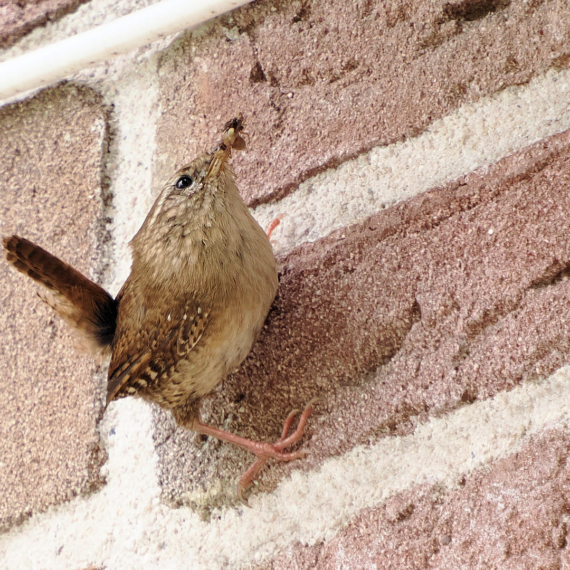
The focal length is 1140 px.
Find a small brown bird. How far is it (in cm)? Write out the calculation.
Pixel: (180, 299)
Opposite edges: (170, 178), (245, 503)
Apparent span = sqrt((245 - 170)**2 + (503 - 178)**2) = 334 px
Real span ~ 7.4 cm
Distance from the camera = focal length * real span / apparent span = 1140 * 7.4 / 334 = 25.3 cm
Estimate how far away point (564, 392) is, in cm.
20.3
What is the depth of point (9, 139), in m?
0.284
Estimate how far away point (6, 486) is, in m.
0.256
